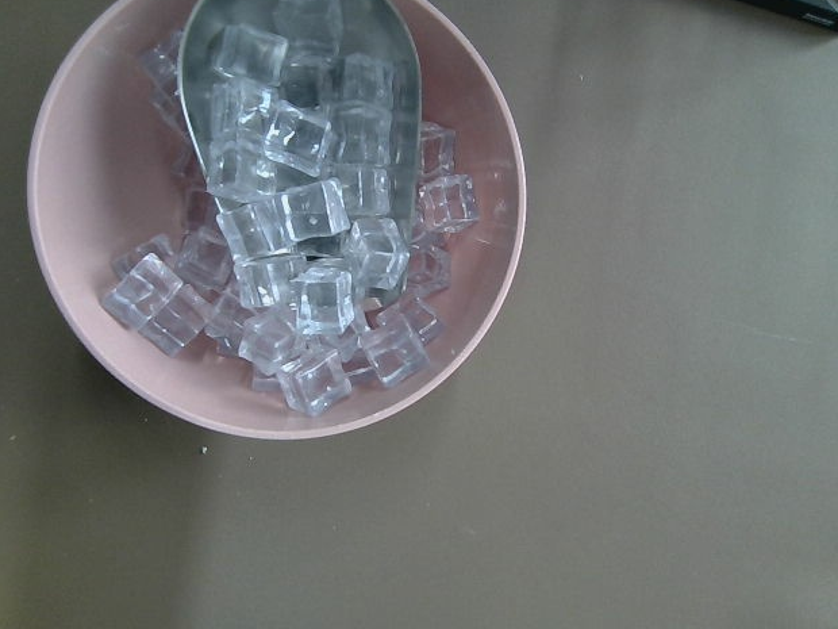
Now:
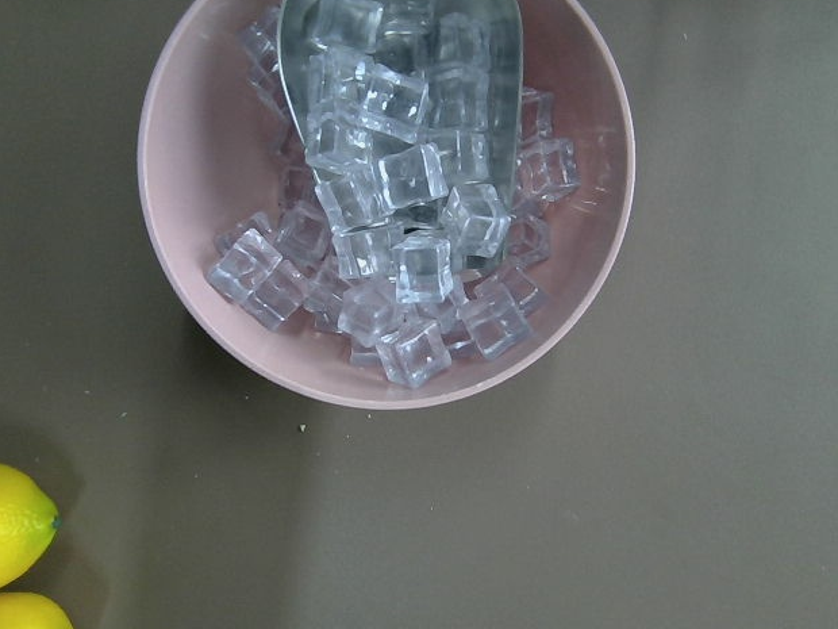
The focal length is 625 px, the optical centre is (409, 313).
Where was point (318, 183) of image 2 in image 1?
[220, 211]
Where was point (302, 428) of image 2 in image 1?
[203, 450]
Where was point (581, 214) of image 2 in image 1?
[480, 244]
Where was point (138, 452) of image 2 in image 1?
[27, 477]
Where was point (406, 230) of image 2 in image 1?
[309, 258]
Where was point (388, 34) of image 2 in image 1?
[294, 66]
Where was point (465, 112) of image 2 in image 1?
[367, 149]
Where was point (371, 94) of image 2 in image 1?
[273, 129]
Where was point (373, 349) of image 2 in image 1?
[274, 377]
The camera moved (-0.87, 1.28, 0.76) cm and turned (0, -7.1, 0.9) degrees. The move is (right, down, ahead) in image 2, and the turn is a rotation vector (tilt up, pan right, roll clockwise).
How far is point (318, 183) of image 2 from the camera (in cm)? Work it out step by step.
Match in image 1: (220, 211)
Lens distortion: small
With the camera's turn undone = (220, 211) rotated by (0, 7.1, -0.9) degrees = (300, 216)
Parallax in y = 216 - 183 = 33 px
Pixels from centre = 216 - 313 = -97 px
Depth = (focal length * move down - pixels from centre * move ahead) / parallax = (625 * 1.28 - (-97) * 0.76) / 33 = (800 - (-73.72)) / 33 = 873.72 / 33 = 26.5 cm
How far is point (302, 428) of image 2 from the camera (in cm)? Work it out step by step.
Match in image 1: (203, 450)
Lens distortion: small
With the camera's turn undone = (203, 450) rotated by (0, 7.1, -0.9) degrees = (288, 448)
Parallax in y = 448 - 428 = 20 px
Pixels from centre = 448 - 313 = 135 px
Depth = (focal length * move down - pixels from centre * move ahead) / parallax = (625 * 1.28 - 135 * 0.76) / 20 = (800 - 102.6) / 20 = 697.4 / 20 = 34.9 cm
